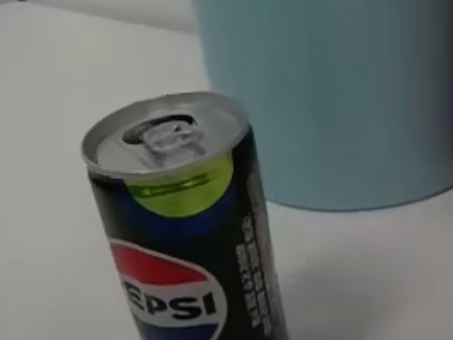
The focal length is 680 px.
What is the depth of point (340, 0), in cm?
27.6
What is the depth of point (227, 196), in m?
0.19
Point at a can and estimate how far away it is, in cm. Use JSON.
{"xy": [182, 208], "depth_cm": 18.6}
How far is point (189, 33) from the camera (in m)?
0.62
